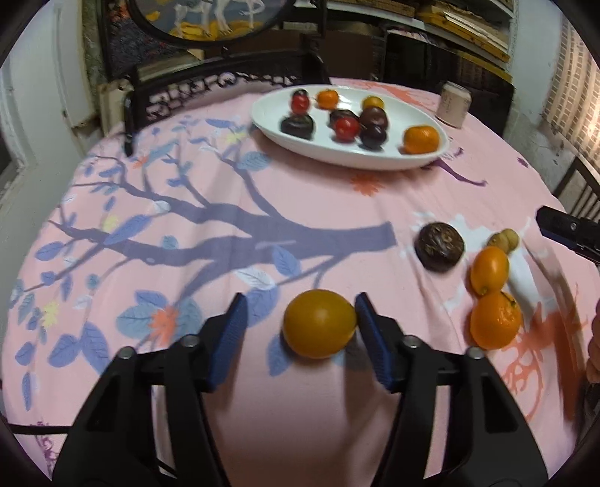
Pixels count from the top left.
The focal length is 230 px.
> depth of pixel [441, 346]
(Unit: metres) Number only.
0.114
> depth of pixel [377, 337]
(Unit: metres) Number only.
0.078
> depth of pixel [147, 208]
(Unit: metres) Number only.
0.184
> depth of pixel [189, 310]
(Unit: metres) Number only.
0.127
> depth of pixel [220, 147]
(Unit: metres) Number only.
0.243
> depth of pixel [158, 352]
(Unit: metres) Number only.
0.068
